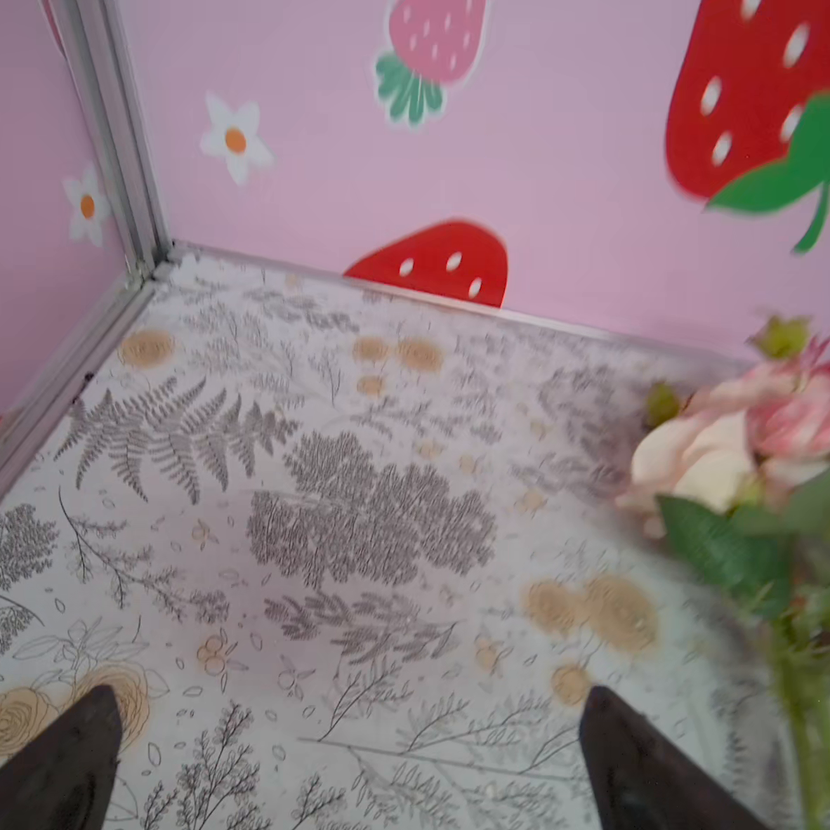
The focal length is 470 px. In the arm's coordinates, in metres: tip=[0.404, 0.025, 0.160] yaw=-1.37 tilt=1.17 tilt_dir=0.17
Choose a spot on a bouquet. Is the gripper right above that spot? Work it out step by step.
Bouquet: pixel (773, 463)
Going straight down, the gripper lands at: (331, 787)
Offset right in the picture ~ 0.223 m
Offset up in the picture ~ 0.125 m
Picture right, in the arm's axes = (cos(yaw), sin(yaw)) = (cos(-1.37), sin(-1.37)) = (0.199, -0.980)
Picture up, in the arm's axes = (-sin(yaw), cos(yaw)) = (0.980, 0.199)
Move = offset right * picture right + offset up * picture up = 0.223 * (0.199, -0.980) + 0.125 * (0.980, 0.199) = (0.167, -0.194) m
New position = tip + move = (0.404, 0.025) + (0.167, -0.194) = (0.571, -0.169) m
Distance to move = sqrt(0.167**2 + (-0.194)**2) = 0.256 m
Lined up (within 0.02 m)? 0.256 >= 0.02, so no
